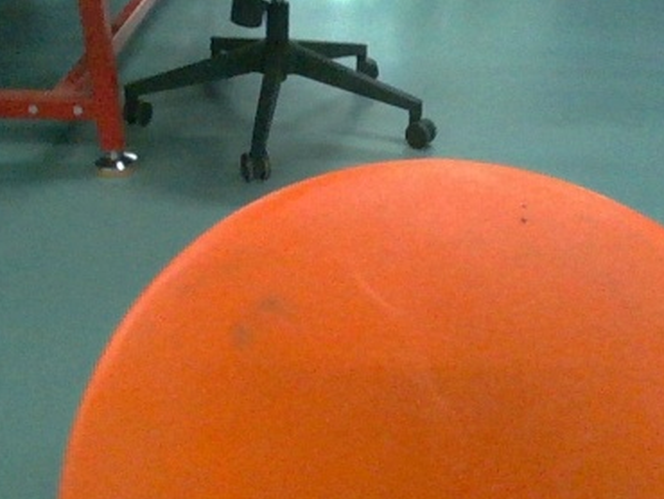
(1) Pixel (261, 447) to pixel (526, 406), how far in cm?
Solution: Around 4 cm.
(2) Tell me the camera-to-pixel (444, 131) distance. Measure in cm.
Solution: Around 158 cm.
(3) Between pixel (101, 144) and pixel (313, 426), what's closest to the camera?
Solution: Pixel (313, 426).
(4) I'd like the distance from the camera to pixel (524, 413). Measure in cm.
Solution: Around 10 cm.
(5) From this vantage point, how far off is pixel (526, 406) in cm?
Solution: Around 10 cm.
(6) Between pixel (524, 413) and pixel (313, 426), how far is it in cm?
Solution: Around 3 cm.
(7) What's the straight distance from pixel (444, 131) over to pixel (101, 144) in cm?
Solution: Around 72 cm.
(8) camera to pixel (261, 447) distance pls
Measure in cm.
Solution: Around 9 cm.
